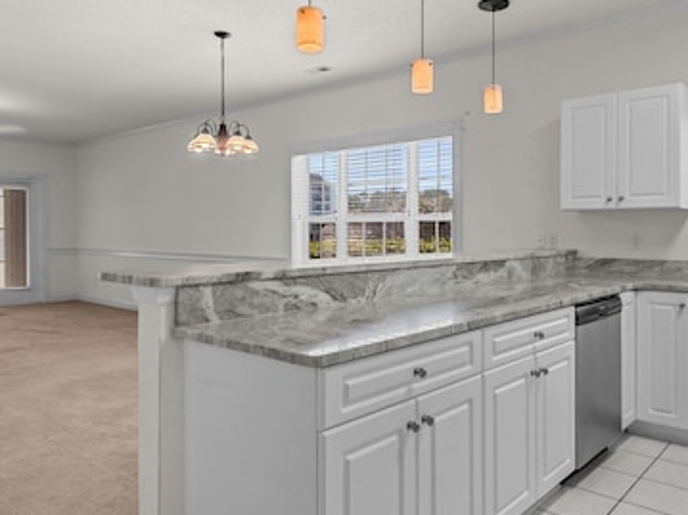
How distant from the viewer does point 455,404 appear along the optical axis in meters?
1.98

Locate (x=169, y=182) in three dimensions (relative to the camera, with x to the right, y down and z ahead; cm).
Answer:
(-232, -101, 807)

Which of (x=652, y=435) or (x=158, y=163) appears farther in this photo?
(x=158, y=163)

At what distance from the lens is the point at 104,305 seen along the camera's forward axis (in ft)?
30.7

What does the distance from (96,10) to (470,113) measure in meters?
2.85

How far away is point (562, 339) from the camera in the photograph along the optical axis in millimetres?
2635

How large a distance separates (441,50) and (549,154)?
1.24 m

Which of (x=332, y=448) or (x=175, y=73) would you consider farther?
(x=175, y=73)

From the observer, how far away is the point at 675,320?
3.26m

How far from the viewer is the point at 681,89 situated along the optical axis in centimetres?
347

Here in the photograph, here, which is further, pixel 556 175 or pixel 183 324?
pixel 556 175

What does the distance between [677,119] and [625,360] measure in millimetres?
1511

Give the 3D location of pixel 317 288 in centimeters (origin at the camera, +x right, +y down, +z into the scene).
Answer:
(-10, 12, 239)

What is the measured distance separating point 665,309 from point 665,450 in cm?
80

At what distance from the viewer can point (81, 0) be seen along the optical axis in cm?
383

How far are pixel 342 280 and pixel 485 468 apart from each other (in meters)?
0.91

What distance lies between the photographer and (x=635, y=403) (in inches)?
134

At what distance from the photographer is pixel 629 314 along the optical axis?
3.33m

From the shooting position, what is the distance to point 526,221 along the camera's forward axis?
453 cm

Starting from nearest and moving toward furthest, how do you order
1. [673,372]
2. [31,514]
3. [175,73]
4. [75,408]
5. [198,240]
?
1. [31,514]
2. [673,372]
3. [75,408]
4. [175,73]
5. [198,240]

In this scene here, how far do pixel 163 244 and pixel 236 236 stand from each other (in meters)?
1.68

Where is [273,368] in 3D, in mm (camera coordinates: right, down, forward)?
(-192, 307, 1664)

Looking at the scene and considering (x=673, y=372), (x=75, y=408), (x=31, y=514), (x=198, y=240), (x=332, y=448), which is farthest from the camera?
(x=198, y=240)
